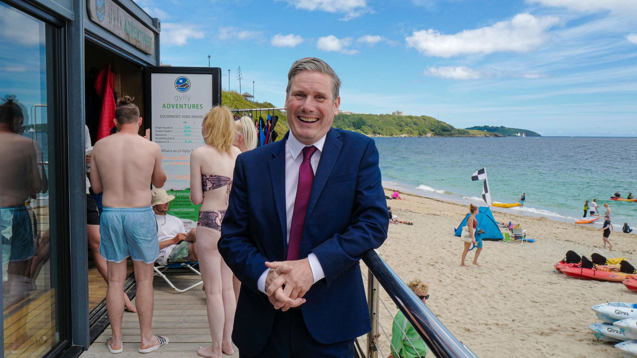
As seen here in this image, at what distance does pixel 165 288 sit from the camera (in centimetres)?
489

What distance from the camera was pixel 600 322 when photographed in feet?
28.4

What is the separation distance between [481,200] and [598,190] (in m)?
16.2

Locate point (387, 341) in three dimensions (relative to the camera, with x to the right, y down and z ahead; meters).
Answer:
(1.09, 2.58, 7.31)

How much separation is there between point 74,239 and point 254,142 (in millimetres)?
1540

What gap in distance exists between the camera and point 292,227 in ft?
4.95

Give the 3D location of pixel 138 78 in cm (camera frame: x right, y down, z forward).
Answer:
(-214, -120, 532)

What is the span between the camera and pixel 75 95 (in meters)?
3.09

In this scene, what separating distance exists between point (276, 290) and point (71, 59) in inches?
102

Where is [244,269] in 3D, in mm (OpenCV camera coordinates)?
(-235, 289, 1446)

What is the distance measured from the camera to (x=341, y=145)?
60.8 inches

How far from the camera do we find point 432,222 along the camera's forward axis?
2093cm

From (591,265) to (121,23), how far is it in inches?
514

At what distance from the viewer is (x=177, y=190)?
526cm

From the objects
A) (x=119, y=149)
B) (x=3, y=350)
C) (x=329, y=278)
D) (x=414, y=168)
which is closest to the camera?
(x=329, y=278)

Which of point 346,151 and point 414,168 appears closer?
point 346,151

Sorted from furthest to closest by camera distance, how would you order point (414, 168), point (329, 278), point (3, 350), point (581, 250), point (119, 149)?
point (414, 168)
point (581, 250)
point (119, 149)
point (3, 350)
point (329, 278)

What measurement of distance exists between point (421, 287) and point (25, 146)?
4.25 metres

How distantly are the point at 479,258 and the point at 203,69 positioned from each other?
1154 centimetres

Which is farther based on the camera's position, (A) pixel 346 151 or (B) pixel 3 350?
(B) pixel 3 350

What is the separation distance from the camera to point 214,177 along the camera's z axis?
3.23 metres

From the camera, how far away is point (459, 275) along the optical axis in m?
11.8

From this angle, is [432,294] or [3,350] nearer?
[3,350]
